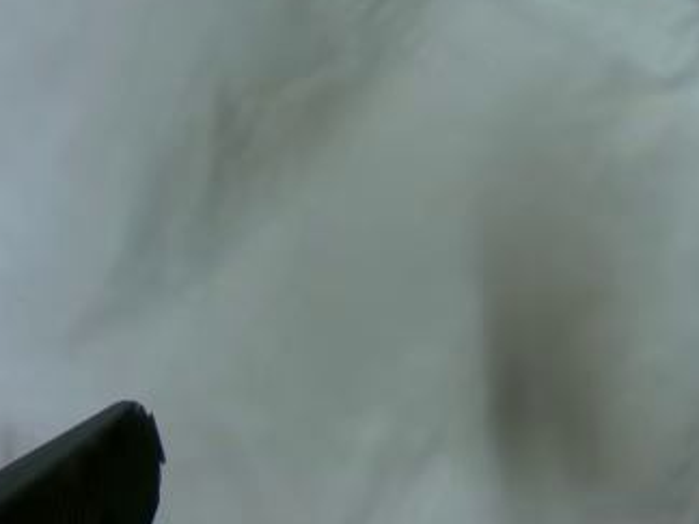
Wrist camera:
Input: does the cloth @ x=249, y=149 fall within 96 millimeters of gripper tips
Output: No
